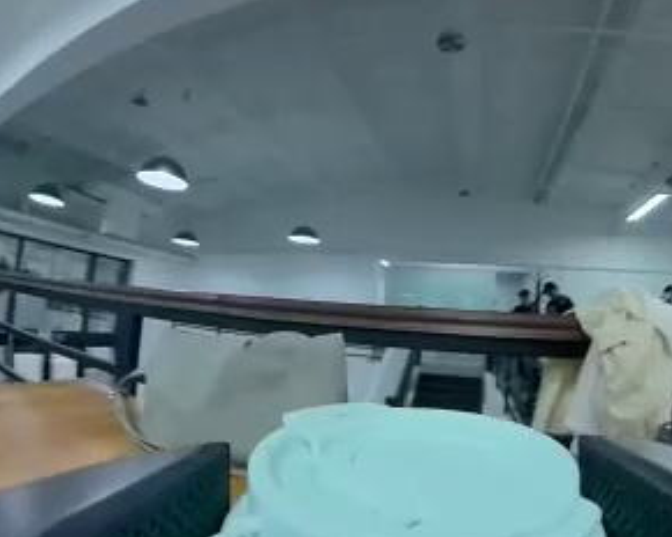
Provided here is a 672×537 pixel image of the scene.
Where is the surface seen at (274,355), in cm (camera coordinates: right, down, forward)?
(-8.4, 11.6, 47.0)

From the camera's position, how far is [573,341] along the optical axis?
1.596ft

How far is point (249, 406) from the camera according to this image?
44.0cm

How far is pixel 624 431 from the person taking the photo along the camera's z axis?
363mm

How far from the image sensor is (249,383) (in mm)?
455

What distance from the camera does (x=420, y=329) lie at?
583 millimetres

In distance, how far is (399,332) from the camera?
0.60m

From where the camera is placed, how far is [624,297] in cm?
45.9

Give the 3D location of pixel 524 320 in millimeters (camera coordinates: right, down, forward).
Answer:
(318, 91, 531)

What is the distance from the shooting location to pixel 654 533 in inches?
1.84

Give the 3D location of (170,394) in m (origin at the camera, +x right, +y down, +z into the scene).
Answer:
(-0.239, 0.175, 0.475)

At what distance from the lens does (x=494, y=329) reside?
1.772ft
